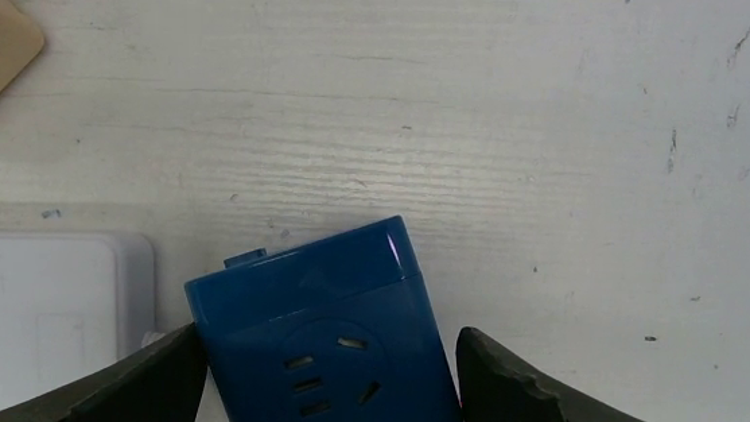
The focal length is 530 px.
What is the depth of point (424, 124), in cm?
18.7
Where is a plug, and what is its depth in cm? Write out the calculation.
Position in the image: (321, 336)
Edge pixels: (221, 397), (436, 327)
Size in pixels = √((436 - 221)² + (397 - 327)²) = 226 px
Physical size ≈ 5.8 cm
Distance = focal length · physical size / size in pixels = 530 · 5.8 / 226 = 13.6 cm
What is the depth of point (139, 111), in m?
0.184
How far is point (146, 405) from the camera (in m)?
0.108
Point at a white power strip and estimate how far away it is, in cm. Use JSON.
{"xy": [27, 312], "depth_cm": 15.9}
